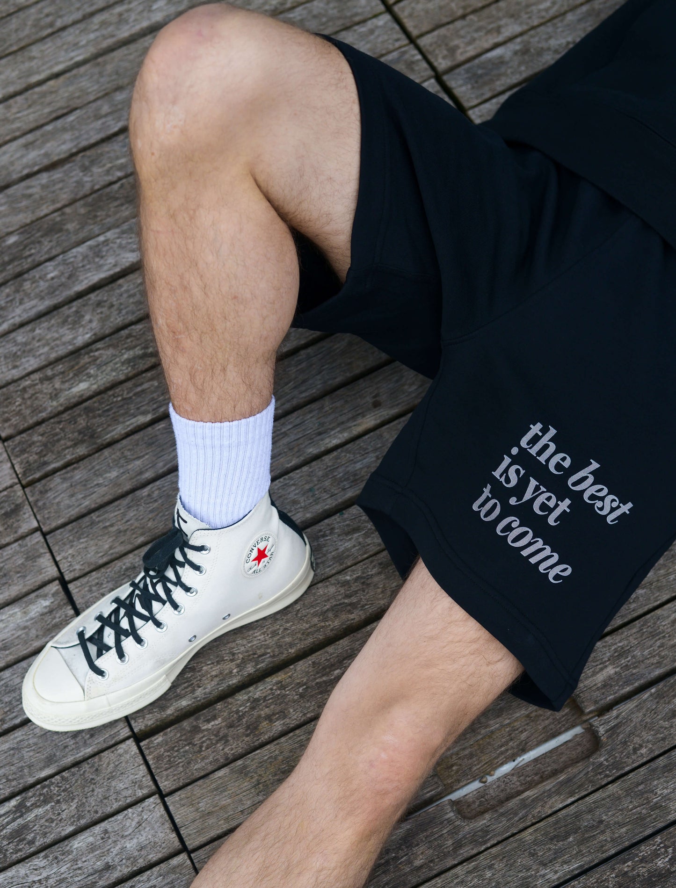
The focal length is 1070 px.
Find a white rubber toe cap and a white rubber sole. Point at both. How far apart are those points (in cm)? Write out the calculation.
White rubber toe cap: at (56, 680), depth ≈ 97.2 cm
White rubber sole: at (152, 682), depth ≈ 97.7 cm
Difference in the image plane ≈ 8.6 cm
Depth difference = 97.7 − 97.2 = 0.5 cm
Straight-line distance = √(difference in the image plane² + depth difference²) = √(8.6² + 0.5²) = 8.6 cm
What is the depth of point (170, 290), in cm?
83.8
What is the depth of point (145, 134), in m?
0.809
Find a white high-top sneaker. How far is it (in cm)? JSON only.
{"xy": [167, 616], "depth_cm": 95.2}
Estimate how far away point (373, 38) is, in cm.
120.8
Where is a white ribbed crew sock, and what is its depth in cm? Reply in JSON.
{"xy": [223, 465], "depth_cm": 87.4}
